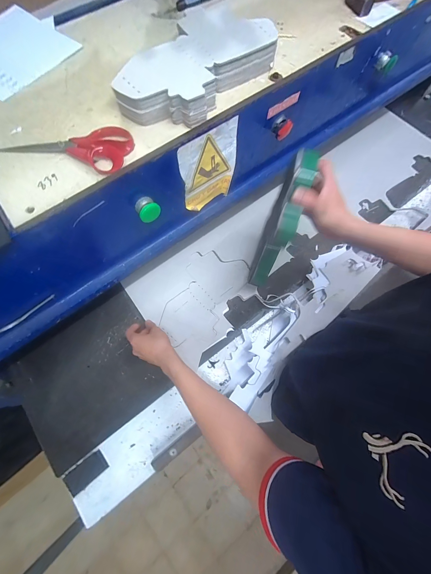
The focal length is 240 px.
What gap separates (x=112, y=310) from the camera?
621mm

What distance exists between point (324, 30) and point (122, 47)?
0.40 meters

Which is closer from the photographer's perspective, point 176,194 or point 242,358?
point 176,194

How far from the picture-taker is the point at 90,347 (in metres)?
0.60

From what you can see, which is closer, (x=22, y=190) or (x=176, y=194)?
(x=22, y=190)

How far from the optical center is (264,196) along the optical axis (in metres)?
0.71

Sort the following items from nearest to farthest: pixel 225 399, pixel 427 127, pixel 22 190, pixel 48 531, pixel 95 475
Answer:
pixel 22 190
pixel 225 399
pixel 95 475
pixel 427 127
pixel 48 531

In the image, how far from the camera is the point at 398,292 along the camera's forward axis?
0.38 m

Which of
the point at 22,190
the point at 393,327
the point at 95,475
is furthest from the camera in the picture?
the point at 95,475

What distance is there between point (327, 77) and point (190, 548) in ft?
6.16

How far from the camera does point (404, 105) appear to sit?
2.756 feet

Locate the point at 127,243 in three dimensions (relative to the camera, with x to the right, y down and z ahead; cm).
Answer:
(-18.2, -9.1, 50.0)

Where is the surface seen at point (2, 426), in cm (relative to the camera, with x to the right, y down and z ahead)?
(-97.0, 63.5, 109.8)

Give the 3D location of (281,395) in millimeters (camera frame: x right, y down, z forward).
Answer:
(145, 239, 533)

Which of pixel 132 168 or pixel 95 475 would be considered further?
pixel 95 475

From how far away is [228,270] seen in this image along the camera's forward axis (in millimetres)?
656

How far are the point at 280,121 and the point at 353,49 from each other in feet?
0.61

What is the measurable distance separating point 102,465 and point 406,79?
1.29 metres

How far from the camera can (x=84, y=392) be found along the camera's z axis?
56.5 cm

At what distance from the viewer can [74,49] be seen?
1.540 ft

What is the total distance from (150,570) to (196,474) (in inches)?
17.28

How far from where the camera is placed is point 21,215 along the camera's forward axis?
1.117 feet

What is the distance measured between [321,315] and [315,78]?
0.49 m
